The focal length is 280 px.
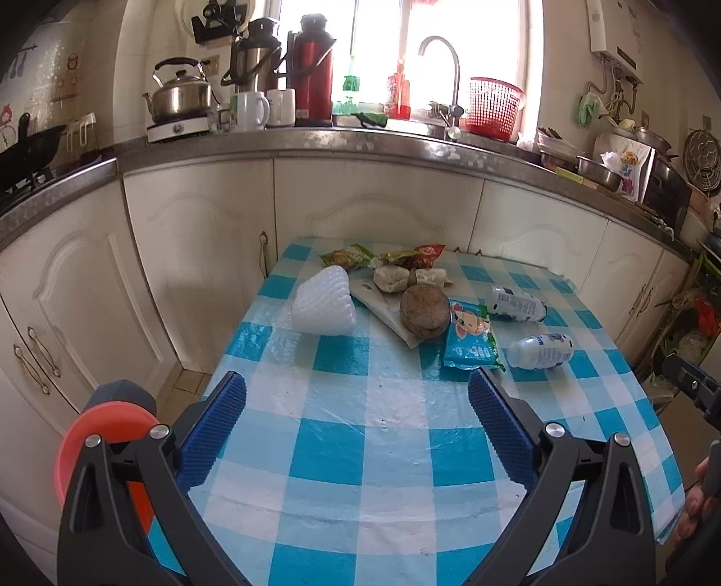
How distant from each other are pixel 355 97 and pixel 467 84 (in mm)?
422

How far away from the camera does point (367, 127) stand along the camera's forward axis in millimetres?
816

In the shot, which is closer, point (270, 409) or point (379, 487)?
point (379, 487)

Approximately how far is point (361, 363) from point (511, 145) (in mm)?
1033

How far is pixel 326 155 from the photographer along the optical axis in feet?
1.47

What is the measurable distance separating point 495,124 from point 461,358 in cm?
92.2

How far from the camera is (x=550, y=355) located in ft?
0.83

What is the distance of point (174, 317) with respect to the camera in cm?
68.7

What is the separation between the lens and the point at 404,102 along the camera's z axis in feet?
2.74

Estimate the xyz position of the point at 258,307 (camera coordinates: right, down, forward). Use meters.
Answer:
(-0.126, 0.016, 0.340)

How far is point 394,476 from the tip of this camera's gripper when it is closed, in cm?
12.0

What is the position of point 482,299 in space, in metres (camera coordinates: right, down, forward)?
(0.197, 0.008, 0.402)

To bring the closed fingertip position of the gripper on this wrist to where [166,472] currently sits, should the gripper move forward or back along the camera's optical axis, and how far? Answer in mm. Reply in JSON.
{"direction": "back", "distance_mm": 83}

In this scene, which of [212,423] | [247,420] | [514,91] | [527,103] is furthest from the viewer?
[527,103]

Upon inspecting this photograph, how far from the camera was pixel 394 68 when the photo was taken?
2.540ft

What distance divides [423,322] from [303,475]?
194 millimetres

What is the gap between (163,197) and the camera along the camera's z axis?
482 millimetres

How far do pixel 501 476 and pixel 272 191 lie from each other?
0.55 metres

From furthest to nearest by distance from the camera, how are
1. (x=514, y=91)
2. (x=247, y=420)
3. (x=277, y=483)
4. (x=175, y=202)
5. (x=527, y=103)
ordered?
(x=527, y=103) > (x=514, y=91) > (x=175, y=202) > (x=247, y=420) > (x=277, y=483)

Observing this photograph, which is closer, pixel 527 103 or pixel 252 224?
pixel 252 224

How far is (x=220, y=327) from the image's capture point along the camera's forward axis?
2.291 feet

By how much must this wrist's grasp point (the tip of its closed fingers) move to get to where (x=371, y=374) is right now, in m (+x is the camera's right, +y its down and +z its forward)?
(0.015, 0.045, 0.136)

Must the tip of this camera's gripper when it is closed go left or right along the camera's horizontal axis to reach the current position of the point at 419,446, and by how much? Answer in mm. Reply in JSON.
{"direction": "right", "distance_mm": 53}

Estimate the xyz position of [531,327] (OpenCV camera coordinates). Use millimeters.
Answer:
(262, 49, 351)

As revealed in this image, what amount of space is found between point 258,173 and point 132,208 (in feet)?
1.22

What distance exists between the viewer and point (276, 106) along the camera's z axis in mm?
543
